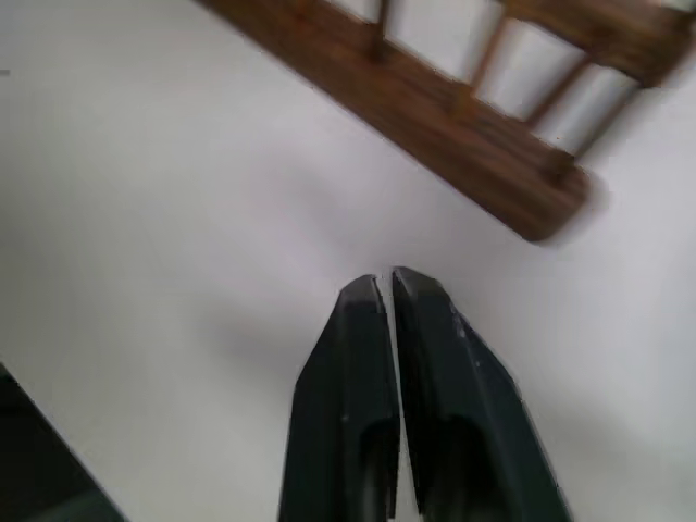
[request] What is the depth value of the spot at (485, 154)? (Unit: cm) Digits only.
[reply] 14.1
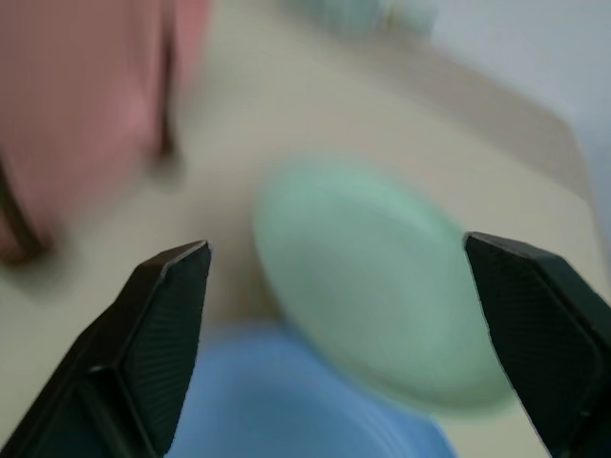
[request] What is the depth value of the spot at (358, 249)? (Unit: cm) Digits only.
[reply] 27.0
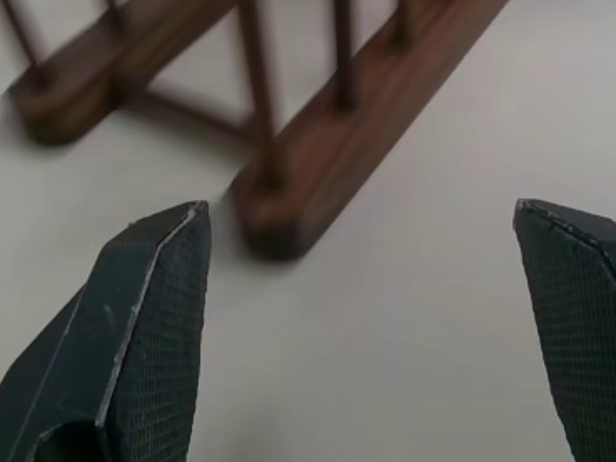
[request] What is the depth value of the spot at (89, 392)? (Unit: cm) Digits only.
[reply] 6.3
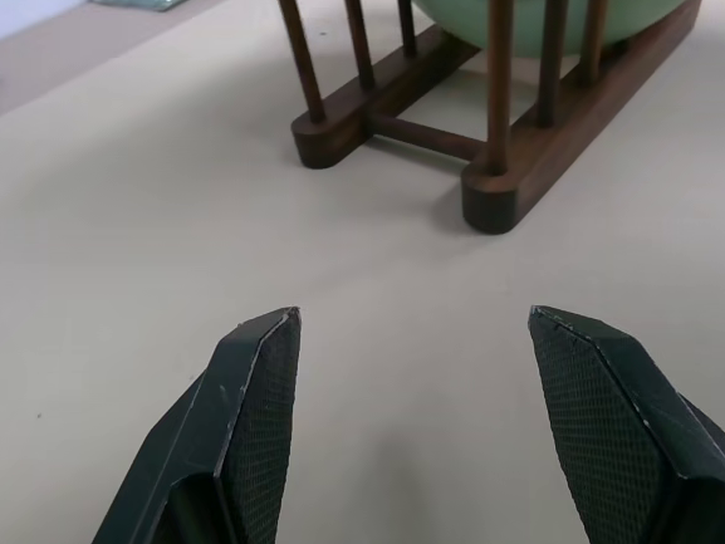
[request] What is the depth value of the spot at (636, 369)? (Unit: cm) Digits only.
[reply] 7.2
